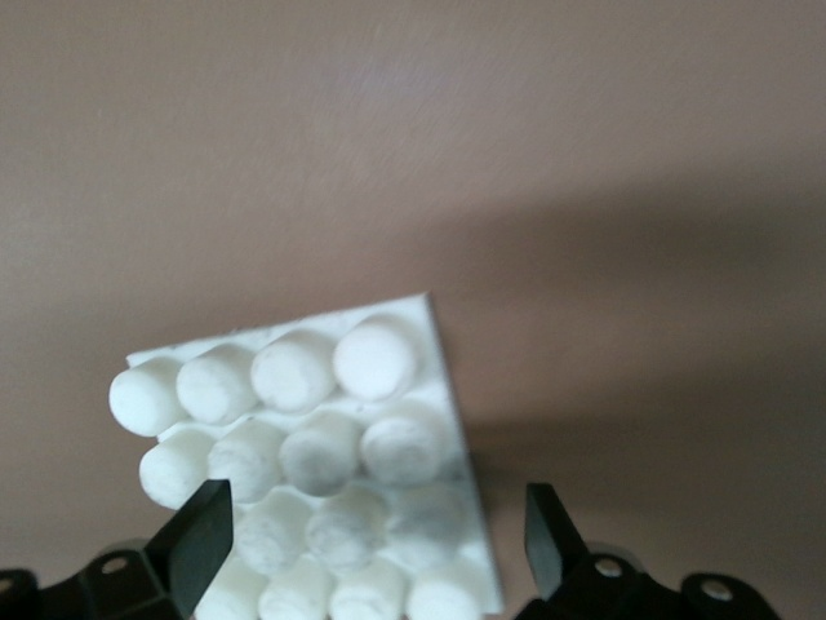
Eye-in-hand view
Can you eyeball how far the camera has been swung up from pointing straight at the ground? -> Approximately 20°.
